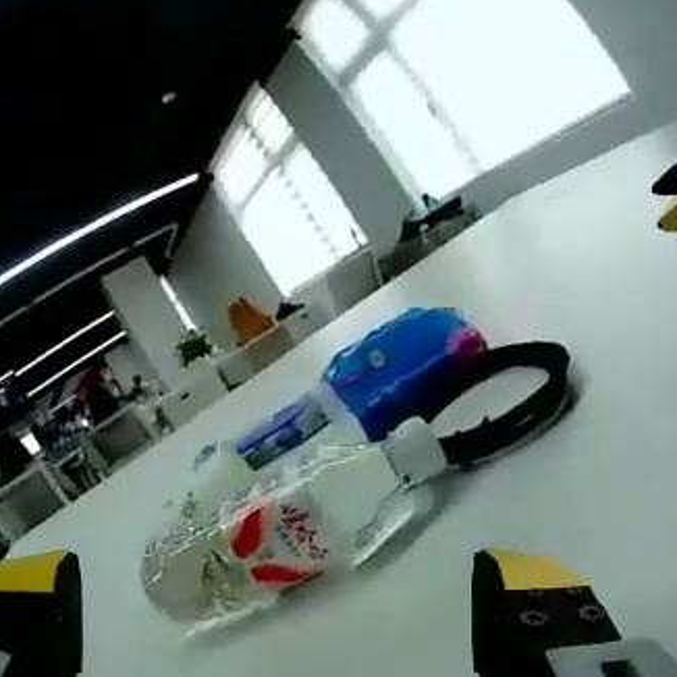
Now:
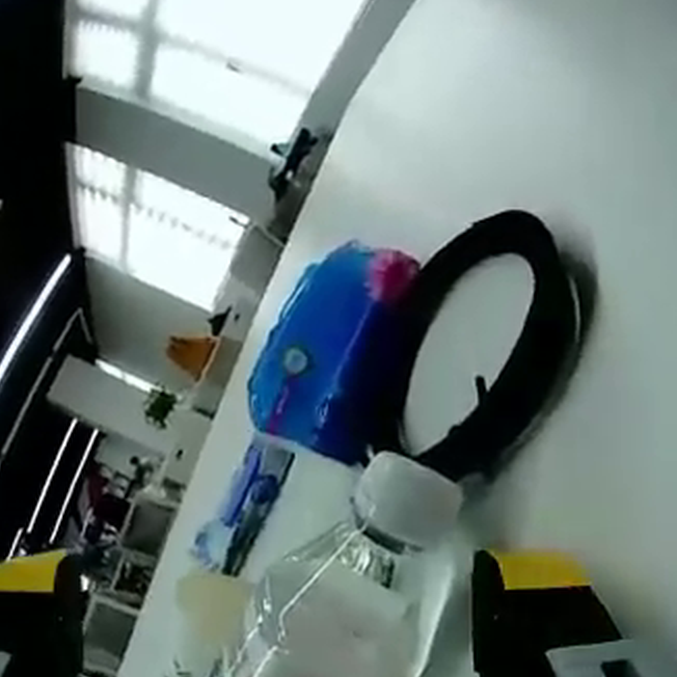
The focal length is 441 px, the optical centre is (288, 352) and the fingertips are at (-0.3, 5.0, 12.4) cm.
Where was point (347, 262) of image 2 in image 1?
[444, 320]
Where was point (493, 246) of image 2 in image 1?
[537, 358]
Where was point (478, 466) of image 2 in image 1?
[460, 461]
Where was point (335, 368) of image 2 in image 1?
[398, 377]
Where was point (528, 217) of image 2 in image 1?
[564, 352]
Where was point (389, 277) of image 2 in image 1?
[465, 344]
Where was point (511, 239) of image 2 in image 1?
[549, 359]
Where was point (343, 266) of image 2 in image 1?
[439, 321]
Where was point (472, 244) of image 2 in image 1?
[525, 352]
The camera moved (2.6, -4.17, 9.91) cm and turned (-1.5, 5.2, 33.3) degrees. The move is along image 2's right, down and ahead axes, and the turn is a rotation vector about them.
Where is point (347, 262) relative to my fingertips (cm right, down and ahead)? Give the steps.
In image 1: (444, 320)
Lens distortion: too large to triangulate
Estimated depth ≈ 27.8 cm
Right of the camera ≈ 3.8 cm
Down from the camera ≈ -5.8 cm
Offset = (right, down, depth) - fingertips = (3.8, -5.8, 27.8) - (-0.3, 5.0, 12.4) = (4.1, -10.8, 15.4) cm
Between the fingers? no
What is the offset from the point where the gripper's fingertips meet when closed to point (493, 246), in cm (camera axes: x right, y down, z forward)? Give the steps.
In image 1: (537, 358)
Lens distortion: too large to triangulate
Estimated depth ≈ 19.5 cm
Right of the camera ≈ 10.0 cm
Down from the camera ≈ -5.2 cm
Offset = (right, down, depth) - fingertips = (10.0, -5.2, 19.5) - (-0.3, 5.0, 12.4) = (10.3, -10.2, 7.1) cm
Between the fingers? no
